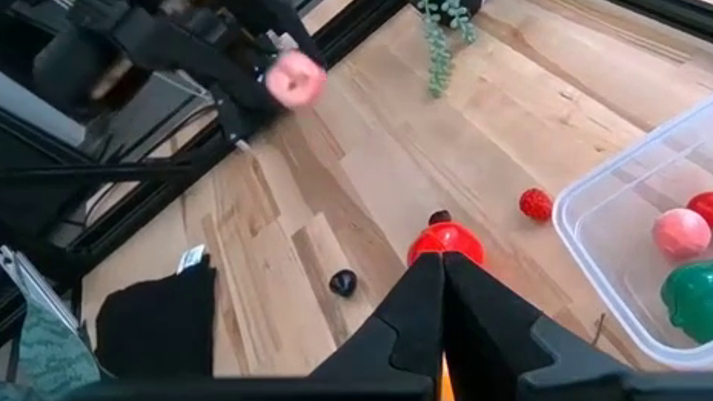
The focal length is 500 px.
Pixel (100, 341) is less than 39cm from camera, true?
No.
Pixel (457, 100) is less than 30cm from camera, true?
No.
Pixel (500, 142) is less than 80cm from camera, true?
Yes.
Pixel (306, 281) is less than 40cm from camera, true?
No.
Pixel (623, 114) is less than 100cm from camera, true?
Yes.
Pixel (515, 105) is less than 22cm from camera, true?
No.
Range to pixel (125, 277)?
69.5cm.
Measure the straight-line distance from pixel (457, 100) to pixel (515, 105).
7.1cm.
